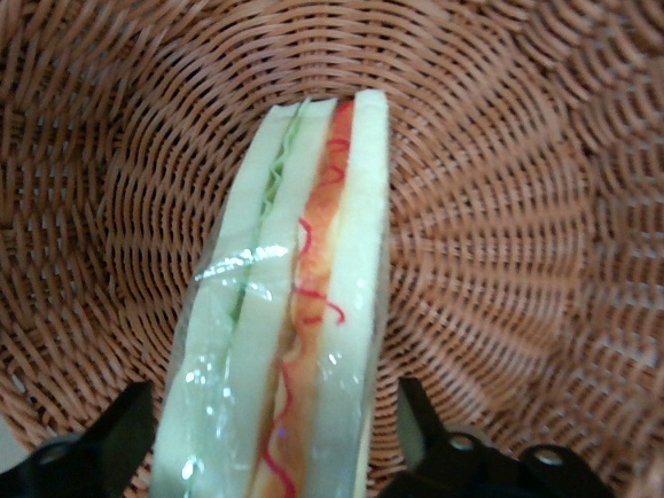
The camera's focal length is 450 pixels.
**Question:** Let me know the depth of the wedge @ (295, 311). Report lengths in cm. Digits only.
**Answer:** 12.0

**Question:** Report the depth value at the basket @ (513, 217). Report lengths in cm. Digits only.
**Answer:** 18.5

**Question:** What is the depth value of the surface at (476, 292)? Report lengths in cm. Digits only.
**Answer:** 19.2

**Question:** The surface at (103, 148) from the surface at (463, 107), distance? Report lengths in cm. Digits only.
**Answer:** 15.7

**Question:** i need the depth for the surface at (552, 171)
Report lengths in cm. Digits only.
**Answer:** 17.9

